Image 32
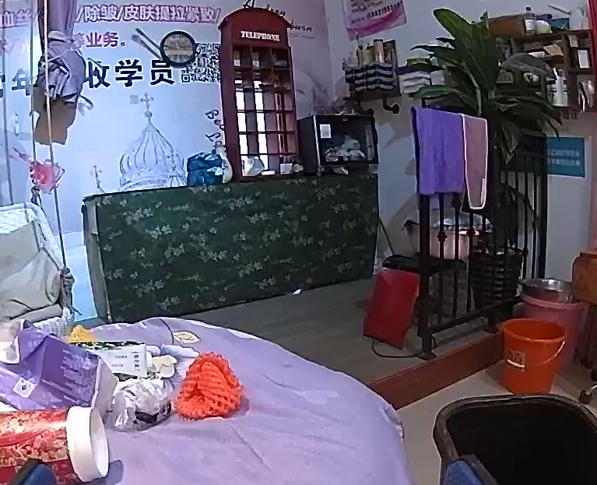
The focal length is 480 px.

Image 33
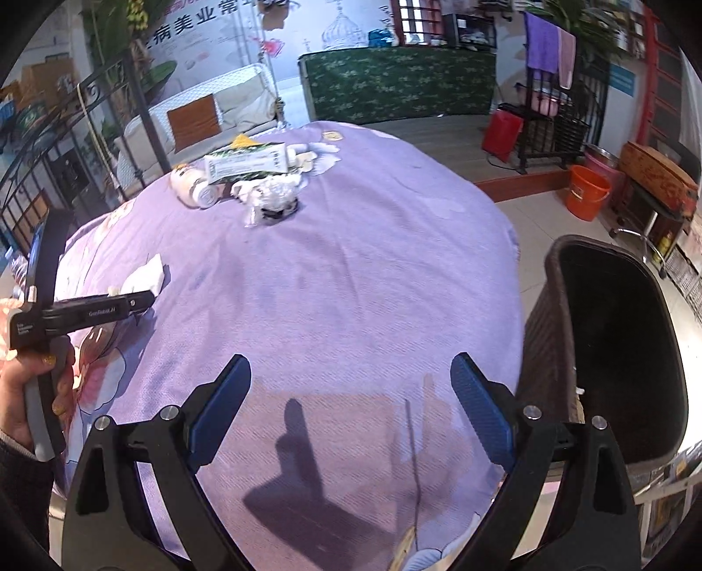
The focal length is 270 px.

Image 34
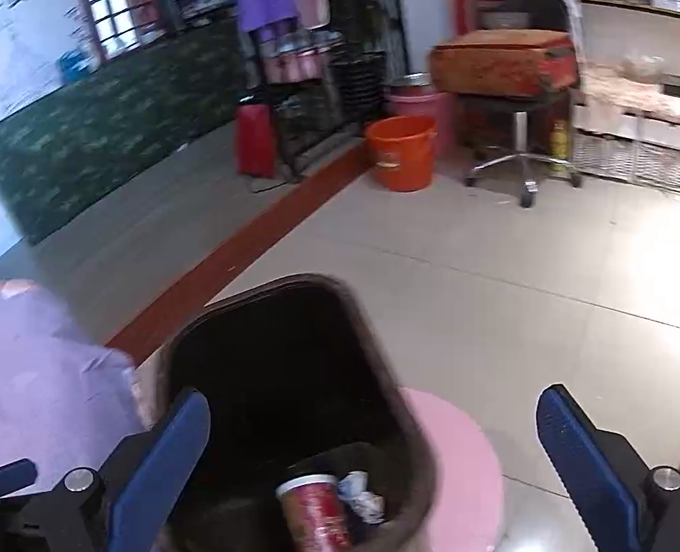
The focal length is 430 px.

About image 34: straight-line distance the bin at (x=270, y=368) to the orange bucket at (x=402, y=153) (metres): 1.35
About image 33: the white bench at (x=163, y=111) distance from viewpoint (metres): 1.30
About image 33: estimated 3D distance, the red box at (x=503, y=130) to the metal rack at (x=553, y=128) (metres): 0.39
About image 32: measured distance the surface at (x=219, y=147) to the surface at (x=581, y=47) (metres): 2.36
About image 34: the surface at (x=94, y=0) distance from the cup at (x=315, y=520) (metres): 3.19
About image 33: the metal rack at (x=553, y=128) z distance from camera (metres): 1.16
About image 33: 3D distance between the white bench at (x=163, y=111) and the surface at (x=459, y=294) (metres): 2.25
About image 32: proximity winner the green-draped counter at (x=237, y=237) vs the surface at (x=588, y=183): surface at (x=588, y=183)
